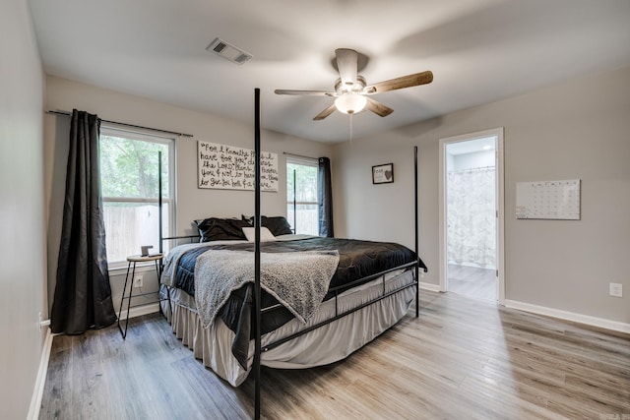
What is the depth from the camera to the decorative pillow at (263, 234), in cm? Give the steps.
Edges: (242, 228), (276, 239)
Real size across the view: about 42.7 cm
Size in pixels = sqrt((276 - 242)^2 + (239 - 228)^2) = 36 px
Focal length: about 270 px
Distance from the camera = focal length * real size / size in pixels = 270 * 42.7 / 36 = 320.2 cm
